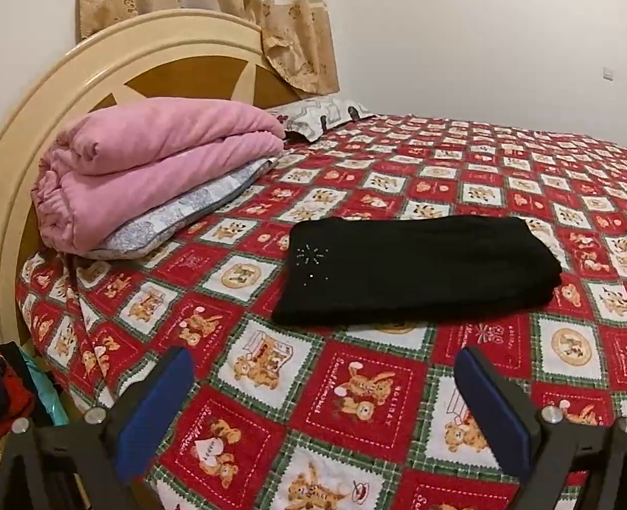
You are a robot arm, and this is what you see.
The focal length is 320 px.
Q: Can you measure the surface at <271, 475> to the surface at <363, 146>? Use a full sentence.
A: distance from the surface at <271, 475> to the surface at <363, 146> is roughly 0.849 metres
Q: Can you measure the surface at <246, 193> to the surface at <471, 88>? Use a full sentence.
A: distance from the surface at <246, 193> to the surface at <471, 88> is roughly 1.787 metres
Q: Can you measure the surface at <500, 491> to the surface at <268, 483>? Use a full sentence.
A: distance from the surface at <500, 491> to the surface at <268, 483> is roughly 0.169 metres
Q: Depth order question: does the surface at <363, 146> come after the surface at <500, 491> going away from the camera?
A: Yes.
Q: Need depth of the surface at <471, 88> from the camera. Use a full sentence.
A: The distance from the camera to the surface at <471, 88> comes out to 1.627 metres.
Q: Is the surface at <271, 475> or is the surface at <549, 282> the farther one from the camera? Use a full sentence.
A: Comparing the surface at <271, 475> with the surface at <549, 282>, the object at greater depth is the surface at <549, 282>.
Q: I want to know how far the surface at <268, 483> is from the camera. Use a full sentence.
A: The surface at <268, 483> appears at a camera distance of 0.185 metres.
